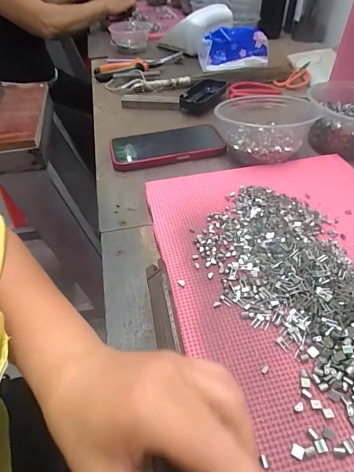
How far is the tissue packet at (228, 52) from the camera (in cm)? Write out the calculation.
Endpoints: (198, 52), (268, 47)
True size ~ 16.2 cm
Apparent size = sqrt((268 - 198)**2 + (52 - 47)**2) = 70 px
Focal length ~ 310 px
Depth = focal length * true size / apparent size = 310 * 16.2 / 70 = 71.7 cm
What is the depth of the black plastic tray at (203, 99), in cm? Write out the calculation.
Endpoints: (184, 111), (224, 81)
True size ~ 9.5 cm
Apparent size = sqrt((224 - 184)**2 + (111 - 81)**2) = 50 px
Depth = focal length * true size / apparent size = 310 * 9.5 / 50 = 58.9 cm
